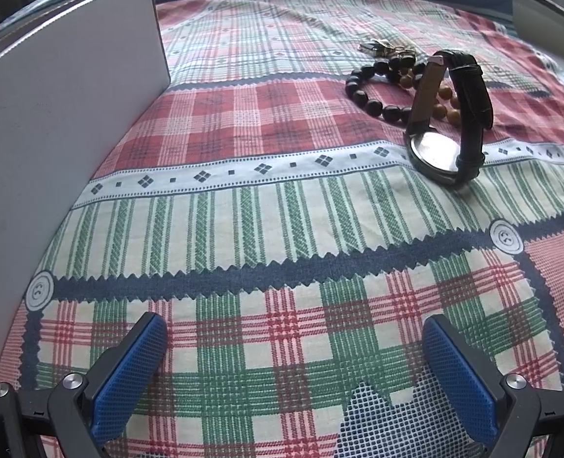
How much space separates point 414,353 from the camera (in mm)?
100

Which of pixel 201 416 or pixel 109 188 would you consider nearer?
pixel 201 416

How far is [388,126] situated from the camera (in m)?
0.177

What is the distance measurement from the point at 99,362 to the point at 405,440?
105mm

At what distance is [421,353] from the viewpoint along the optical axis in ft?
0.327

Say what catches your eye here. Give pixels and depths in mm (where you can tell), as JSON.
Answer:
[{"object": "black-strapped wristwatch", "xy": [448, 121], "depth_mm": 181}, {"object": "white box wall", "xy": [2, 180]}, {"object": "plaid cloth", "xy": [271, 225], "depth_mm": 137}, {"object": "dark bead bracelet", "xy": [369, 93]}, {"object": "brown bead bracelet", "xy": [441, 93]}]

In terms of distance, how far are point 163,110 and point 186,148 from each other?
0.050m

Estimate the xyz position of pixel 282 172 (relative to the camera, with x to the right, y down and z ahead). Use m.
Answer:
(0.000, -0.030, 0.156)

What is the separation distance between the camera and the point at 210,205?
0.475ft

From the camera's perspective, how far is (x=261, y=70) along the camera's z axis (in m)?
0.226

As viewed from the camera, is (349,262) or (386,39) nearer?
(349,262)

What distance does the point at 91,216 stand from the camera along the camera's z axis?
14.1 centimetres

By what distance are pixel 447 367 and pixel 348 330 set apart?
4.0 centimetres

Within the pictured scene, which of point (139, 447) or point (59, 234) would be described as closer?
point (139, 447)

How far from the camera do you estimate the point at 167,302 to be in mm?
116

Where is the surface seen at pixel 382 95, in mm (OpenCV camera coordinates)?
(74, -100, 202)

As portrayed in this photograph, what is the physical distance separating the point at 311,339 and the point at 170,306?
58 millimetres

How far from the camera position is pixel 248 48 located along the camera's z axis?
0.259m
